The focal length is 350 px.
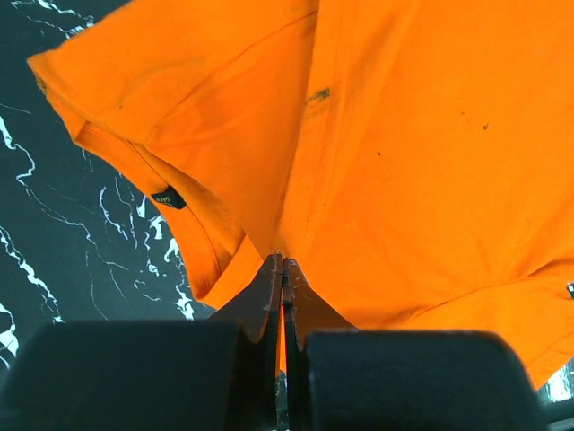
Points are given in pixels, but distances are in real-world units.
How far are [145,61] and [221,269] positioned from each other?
0.470 feet

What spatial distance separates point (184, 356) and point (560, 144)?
293 millimetres

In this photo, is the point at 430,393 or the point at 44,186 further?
the point at 44,186

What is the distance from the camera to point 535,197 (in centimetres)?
24.7

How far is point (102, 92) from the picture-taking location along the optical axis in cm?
19.4

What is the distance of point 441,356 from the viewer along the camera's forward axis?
0.032 m

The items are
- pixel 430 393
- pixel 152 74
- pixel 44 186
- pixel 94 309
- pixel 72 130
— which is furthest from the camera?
pixel 94 309

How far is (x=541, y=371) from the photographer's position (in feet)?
0.915

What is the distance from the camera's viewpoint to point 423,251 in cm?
25.6

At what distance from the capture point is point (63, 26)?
22.3 cm

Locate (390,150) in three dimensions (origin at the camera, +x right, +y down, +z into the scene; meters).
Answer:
(0.070, -0.047, 0.239)

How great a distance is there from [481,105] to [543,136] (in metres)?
0.050

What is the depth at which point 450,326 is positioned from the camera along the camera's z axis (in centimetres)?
26.9

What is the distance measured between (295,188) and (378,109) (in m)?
0.084

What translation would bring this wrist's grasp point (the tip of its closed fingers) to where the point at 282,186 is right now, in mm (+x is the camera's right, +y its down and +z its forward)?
(-2, -40, 72)

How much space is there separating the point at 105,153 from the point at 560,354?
376 mm

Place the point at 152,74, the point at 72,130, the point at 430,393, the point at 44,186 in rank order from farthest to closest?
the point at 44,186, the point at 72,130, the point at 152,74, the point at 430,393

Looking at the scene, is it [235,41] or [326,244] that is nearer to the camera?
[235,41]

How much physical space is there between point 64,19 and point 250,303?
0.789 feet

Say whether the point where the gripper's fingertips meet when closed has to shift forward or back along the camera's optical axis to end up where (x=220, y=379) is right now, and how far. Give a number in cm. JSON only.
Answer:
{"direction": "back", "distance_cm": 11.7}

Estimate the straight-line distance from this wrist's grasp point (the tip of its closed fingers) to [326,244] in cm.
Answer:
10.8

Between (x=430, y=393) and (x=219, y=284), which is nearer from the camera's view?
(x=430, y=393)

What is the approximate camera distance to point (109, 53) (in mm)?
192

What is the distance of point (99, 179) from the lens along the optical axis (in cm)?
24.5

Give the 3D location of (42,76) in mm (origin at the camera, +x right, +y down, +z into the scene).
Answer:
(-134, -77, 189)

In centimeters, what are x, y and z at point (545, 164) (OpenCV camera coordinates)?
(18.0, -3.8, 24.2)

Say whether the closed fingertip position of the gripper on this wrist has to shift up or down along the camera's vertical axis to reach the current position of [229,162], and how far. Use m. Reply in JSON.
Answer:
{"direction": "up", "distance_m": 0.055}
